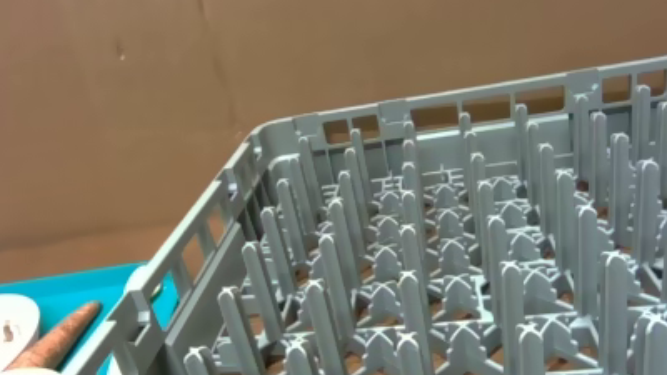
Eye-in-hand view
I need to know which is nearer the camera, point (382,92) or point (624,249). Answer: Point (624,249)
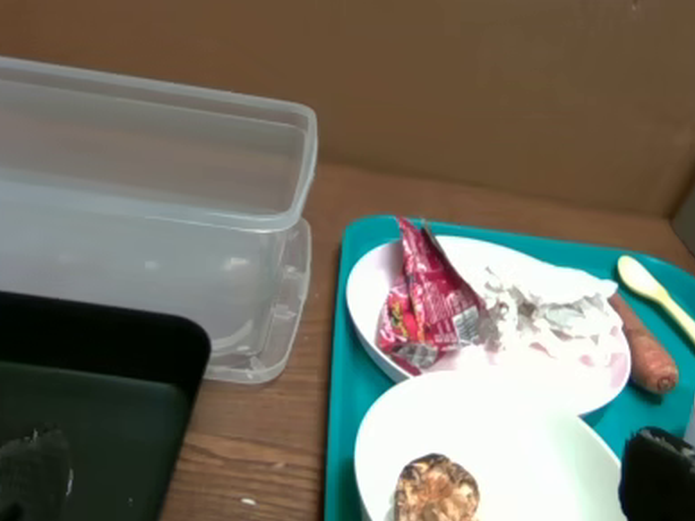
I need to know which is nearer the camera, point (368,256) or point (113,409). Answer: Point (113,409)
